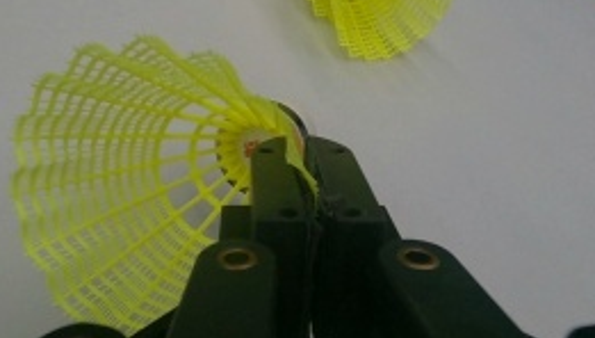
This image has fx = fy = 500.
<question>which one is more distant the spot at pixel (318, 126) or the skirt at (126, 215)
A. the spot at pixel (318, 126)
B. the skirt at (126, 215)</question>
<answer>A</answer>
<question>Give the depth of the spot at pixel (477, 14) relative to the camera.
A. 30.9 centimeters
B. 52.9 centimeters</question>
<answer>A</answer>
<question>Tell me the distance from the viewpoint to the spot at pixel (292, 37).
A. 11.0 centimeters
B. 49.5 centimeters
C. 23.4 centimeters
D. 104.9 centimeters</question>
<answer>C</answer>
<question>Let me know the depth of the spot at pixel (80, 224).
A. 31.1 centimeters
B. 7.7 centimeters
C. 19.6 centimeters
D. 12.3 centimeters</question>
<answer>D</answer>
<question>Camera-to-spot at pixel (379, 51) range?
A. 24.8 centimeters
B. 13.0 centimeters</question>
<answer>A</answer>
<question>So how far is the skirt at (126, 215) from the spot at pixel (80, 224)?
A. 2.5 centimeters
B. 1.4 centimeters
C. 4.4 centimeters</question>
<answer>B</answer>
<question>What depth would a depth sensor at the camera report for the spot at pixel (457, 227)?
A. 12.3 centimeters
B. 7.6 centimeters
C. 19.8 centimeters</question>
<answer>C</answer>
